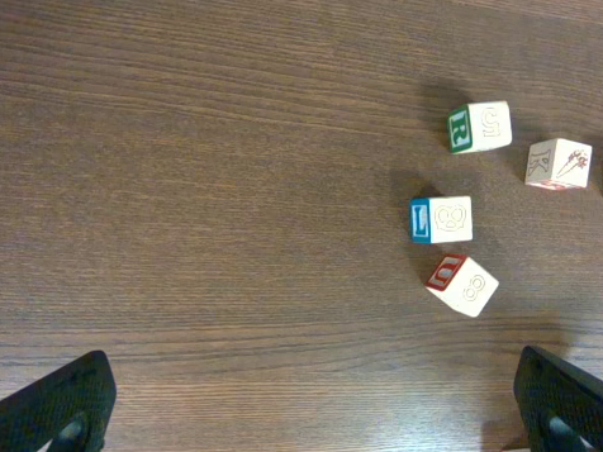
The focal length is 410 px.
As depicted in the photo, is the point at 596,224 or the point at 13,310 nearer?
the point at 13,310

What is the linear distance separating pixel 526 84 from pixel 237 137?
226mm

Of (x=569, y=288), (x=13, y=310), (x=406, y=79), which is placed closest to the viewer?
(x=13, y=310)

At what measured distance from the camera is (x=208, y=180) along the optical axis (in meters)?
0.275

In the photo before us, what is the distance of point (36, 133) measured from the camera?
259mm

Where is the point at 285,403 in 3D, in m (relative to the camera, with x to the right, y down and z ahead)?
(-0.011, 0.122, 0.283)

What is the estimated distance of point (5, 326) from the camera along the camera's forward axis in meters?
0.256

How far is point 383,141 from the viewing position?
0.293m

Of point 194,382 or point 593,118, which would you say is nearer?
point 194,382

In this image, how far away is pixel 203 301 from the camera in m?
0.274

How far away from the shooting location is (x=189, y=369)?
27.3 cm

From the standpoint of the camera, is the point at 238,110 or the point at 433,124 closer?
the point at 238,110

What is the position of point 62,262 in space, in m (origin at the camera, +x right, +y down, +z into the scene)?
(-0.149, 0.023, 0.261)

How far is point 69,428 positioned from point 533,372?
0.315 ft

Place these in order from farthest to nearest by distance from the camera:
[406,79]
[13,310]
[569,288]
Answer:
[569,288], [406,79], [13,310]

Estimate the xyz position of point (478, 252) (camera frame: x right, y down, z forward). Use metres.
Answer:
(0.134, 0.020, 0.305)

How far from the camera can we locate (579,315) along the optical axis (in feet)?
1.049

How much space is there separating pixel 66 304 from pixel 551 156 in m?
0.341

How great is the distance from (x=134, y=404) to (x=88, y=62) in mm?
220

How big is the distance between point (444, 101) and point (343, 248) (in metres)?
0.133

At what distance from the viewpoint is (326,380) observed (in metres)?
0.287

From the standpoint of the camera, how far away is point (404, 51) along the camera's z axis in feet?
0.971

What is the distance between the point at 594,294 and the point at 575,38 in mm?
207
